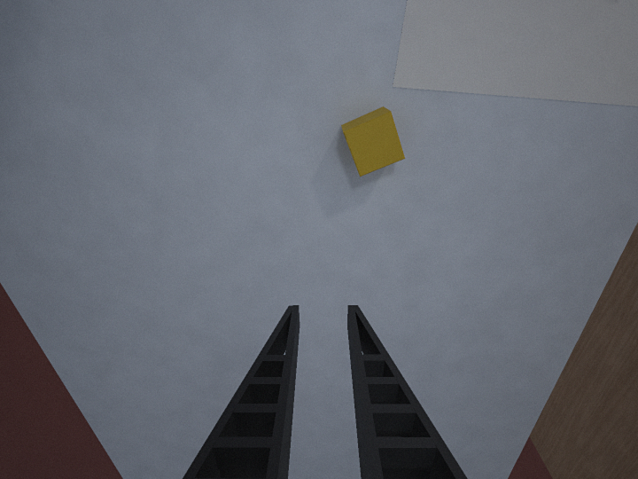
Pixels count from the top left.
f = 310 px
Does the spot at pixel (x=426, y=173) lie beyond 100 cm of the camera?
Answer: No.
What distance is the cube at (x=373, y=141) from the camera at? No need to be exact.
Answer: 36 cm.
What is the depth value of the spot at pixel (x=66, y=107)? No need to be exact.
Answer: 41 cm.
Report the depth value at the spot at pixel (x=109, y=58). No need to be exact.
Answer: 38 cm.
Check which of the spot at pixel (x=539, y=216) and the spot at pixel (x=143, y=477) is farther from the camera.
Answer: The spot at pixel (x=143, y=477).
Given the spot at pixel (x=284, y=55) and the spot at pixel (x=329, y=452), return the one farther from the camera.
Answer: The spot at pixel (x=329, y=452).
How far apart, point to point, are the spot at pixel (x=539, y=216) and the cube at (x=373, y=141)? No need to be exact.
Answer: 30 cm.
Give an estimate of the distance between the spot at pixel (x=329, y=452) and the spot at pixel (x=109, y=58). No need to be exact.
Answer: 91 cm.
